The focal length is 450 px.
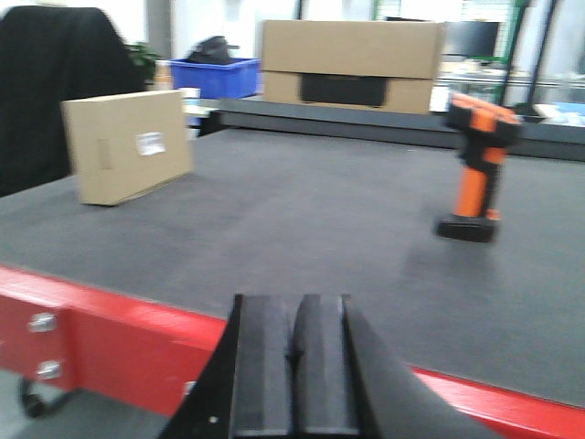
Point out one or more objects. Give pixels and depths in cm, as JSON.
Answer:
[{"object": "package", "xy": [126, 147], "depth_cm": 69.8}, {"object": "larger tan box", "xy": [349, 67], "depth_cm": 115.9}, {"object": "scanner gun", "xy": [477, 165], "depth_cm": 53.5}, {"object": "blue bin", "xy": [212, 75], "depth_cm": 202.4}]

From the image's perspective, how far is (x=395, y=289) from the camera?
465 millimetres

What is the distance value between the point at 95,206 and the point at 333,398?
0.665 m

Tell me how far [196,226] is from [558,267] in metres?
0.443

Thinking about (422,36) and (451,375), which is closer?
(451,375)

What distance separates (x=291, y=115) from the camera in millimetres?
1234

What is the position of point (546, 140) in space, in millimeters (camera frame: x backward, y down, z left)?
(-1013, -144, -563)

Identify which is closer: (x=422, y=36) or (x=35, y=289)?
(x=35, y=289)

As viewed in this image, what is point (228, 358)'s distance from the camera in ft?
0.297

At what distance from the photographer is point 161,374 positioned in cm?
37.3

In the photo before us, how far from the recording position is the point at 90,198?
2.147ft

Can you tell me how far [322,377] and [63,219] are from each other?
621 millimetres

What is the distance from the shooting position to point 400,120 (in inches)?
44.38

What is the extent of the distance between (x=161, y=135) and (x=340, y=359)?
743 mm

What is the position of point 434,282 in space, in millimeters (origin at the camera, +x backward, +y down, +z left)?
(-483, 82, -151)

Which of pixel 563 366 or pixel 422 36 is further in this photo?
pixel 422 36

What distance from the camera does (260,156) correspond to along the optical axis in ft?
3.276

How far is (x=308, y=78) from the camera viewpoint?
47.64 inches
